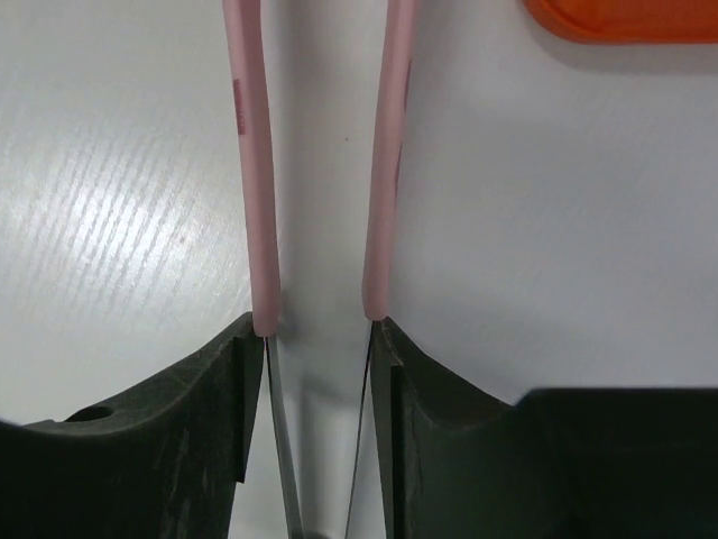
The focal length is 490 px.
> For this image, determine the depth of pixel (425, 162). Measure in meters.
about 0.144 meters
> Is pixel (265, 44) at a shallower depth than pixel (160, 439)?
no
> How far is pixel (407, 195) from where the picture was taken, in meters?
about 0.147 meters
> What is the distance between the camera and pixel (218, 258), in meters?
about 0.149 meters
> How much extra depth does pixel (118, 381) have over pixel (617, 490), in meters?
about 0.128 meters
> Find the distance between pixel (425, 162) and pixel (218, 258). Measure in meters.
about 0.069 meters
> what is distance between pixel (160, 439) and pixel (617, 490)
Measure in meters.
about 0.056 meters
